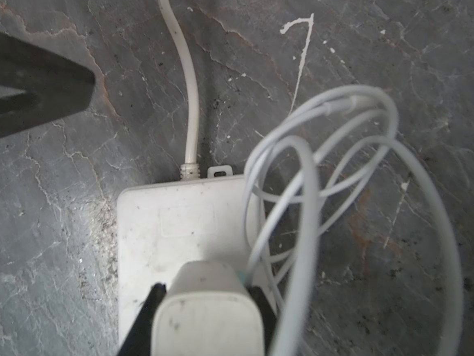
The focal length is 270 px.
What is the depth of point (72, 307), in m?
0.17
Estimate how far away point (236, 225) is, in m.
0.14
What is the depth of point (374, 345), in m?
0.15
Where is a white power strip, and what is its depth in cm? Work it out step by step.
Location: (179, 220)
Endpoints: (118, 259), (250, 247)
Size in the image = √((250 - 118)² + (259 - 247)²) = 133 px
Real size ≈ 6.7 cm
Depth = focal length · real size / size in the image = 270 · 6.7 / 133 = 13.6 cm
